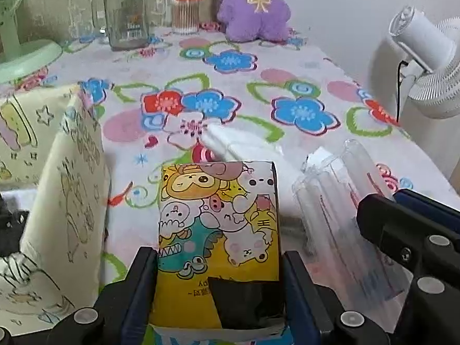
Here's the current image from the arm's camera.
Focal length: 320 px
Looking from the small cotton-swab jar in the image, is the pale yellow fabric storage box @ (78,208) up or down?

Down

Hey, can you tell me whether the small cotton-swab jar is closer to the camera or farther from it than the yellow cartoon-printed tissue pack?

Farther

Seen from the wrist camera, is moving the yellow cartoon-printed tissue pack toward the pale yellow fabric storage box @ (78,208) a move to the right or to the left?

Left

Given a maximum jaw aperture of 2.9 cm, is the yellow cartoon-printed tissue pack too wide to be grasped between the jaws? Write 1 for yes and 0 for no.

1

